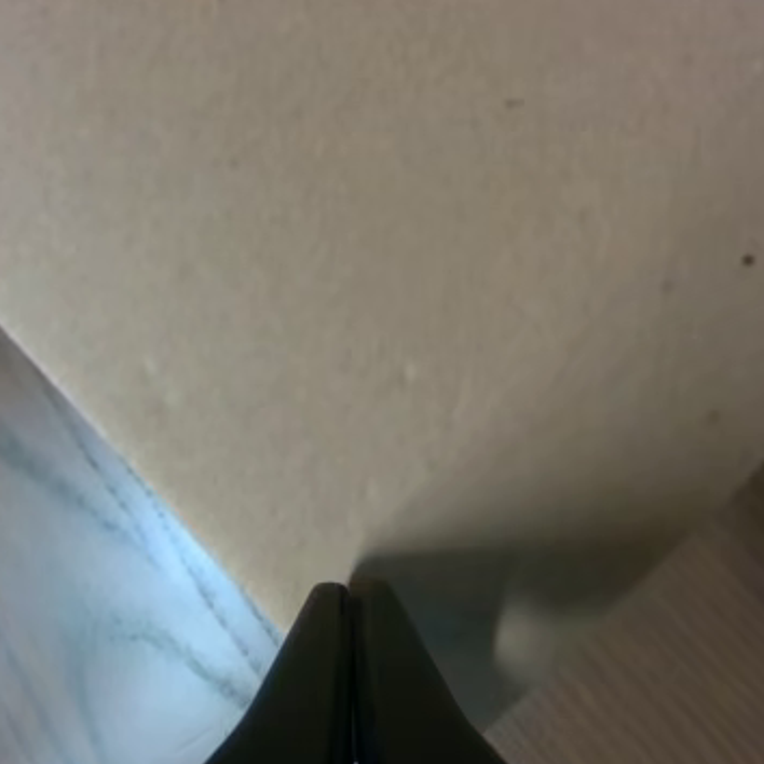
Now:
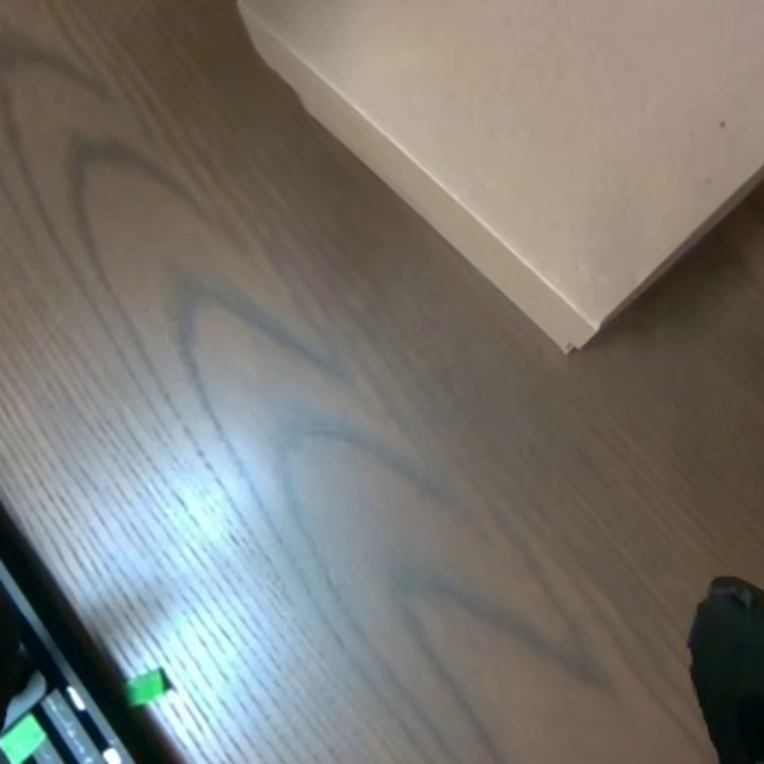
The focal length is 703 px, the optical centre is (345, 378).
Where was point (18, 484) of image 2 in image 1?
out of view
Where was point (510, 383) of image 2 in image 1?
hidden
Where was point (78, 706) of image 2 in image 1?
out of view
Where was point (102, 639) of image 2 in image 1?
out of view
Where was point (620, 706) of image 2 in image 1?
out of view
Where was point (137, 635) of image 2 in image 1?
out of view
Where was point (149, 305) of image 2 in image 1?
out of view
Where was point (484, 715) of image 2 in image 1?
out of view
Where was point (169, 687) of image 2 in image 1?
out of view
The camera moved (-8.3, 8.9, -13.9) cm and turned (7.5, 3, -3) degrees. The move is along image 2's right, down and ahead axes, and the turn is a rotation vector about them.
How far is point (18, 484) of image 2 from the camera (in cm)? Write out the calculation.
In image 1: out of view, so can't triangulate
Depth ≈ 40.0 cm
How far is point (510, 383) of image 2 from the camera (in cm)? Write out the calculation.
In image 1: hidden, so can't triangulate
Depth ≈ 35.0 cm
